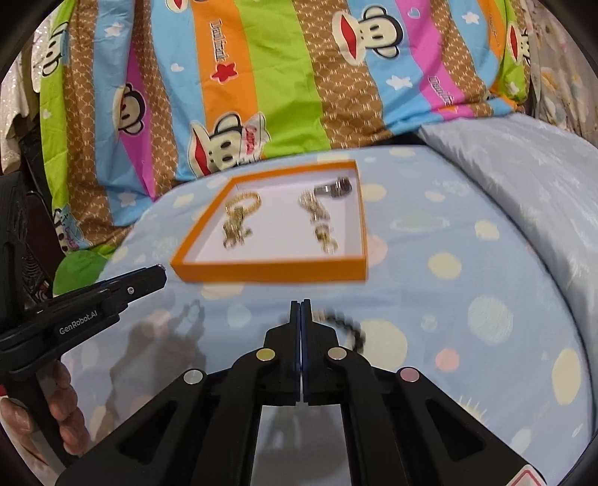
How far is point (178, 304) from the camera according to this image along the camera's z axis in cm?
23.0

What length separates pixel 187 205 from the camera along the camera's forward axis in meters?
0.408

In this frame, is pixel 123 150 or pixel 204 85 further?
pixel 123 150

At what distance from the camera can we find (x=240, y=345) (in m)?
0.181

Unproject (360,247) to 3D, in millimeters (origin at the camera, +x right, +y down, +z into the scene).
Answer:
(62, -4, 233)

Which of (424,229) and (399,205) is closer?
(424,229)

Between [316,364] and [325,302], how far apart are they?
4.65 inches

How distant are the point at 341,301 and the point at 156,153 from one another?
0.669 meters

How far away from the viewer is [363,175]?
344 mm

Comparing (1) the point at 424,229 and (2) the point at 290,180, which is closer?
(1) the point at 424,229

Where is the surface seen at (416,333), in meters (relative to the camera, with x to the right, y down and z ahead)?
(0.089, 0.063, 0.154)

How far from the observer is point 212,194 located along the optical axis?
1.346ft

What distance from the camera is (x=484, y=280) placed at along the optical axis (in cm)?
16.5

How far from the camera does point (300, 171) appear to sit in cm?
35.0

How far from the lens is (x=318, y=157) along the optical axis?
1.402 feet

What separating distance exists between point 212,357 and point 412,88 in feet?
2.075

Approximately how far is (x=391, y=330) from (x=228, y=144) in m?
0.520

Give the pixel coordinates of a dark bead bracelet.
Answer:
(348, 329)
